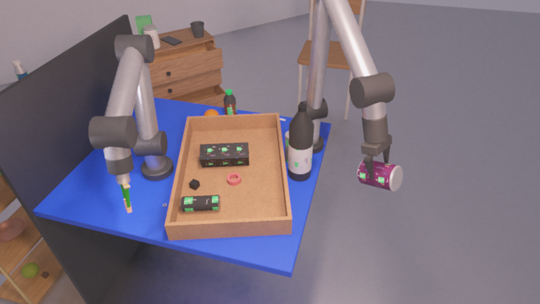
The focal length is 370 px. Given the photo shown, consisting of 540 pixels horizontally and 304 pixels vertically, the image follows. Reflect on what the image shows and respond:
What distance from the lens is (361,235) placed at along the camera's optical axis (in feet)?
6.86

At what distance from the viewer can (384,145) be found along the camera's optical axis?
40.13 inches

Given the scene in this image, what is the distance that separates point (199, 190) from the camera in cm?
138.0

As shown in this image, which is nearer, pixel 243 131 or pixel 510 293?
pixel 243 131

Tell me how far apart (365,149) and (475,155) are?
197.3cm

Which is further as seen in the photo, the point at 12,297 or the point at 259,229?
the point at 12,297

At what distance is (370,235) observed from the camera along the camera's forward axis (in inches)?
82.24

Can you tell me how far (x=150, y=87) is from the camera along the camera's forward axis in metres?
1.28

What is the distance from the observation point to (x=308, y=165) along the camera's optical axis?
1370mm

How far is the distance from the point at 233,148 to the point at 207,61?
1.07m

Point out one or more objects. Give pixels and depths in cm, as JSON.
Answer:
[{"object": "box", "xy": [224, 155], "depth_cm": 142.5}, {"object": "can", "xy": [381, 175], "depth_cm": 103.5}, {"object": "cube", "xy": [194, 184], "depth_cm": 136.3}]

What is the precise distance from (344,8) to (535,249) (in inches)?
71.16

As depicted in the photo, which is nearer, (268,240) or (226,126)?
(268,240)

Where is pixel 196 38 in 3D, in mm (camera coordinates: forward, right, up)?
(2413, -479, 734)

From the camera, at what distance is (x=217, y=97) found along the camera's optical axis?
8.018ft

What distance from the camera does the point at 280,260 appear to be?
1.15 meters

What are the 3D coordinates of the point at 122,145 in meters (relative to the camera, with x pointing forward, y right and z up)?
(1.030, -0.409, 0.017)

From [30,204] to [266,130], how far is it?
0.94 m
